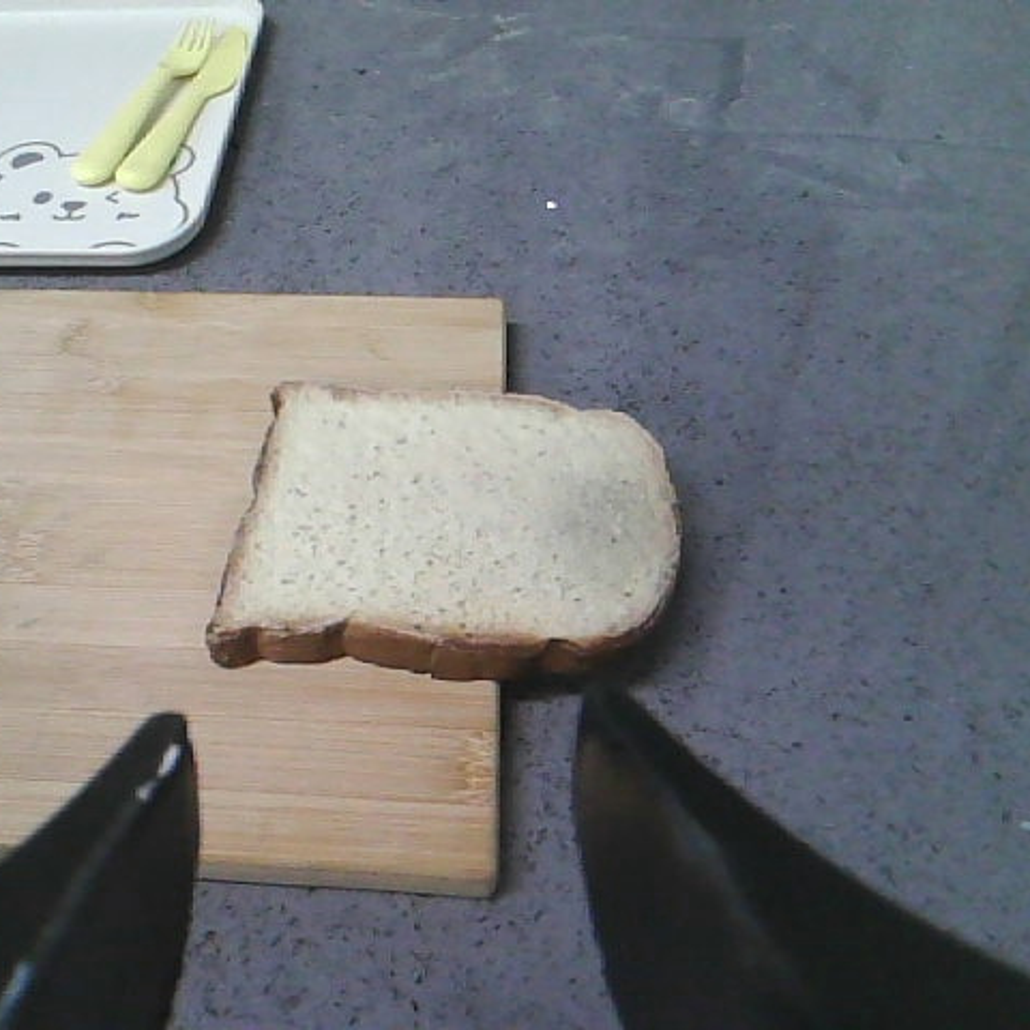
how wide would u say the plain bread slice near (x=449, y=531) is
roughly 13.7 cm

